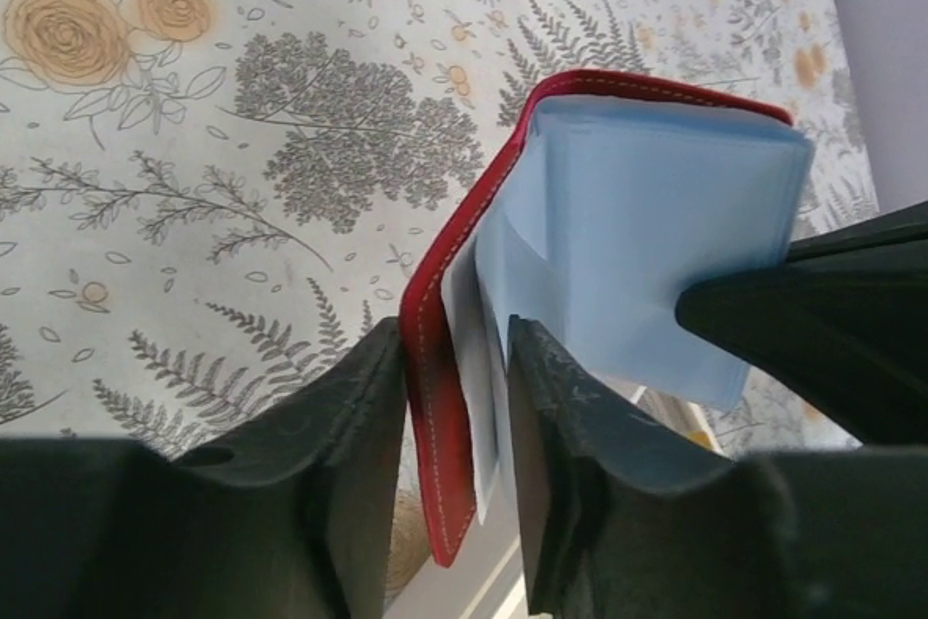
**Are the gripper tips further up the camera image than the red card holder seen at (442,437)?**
Yes.

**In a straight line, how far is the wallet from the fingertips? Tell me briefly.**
0.062 m from the fingertips.

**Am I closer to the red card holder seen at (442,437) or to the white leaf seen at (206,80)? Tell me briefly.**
It would be the red card holder.

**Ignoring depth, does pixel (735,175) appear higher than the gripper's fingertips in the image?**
Yes.

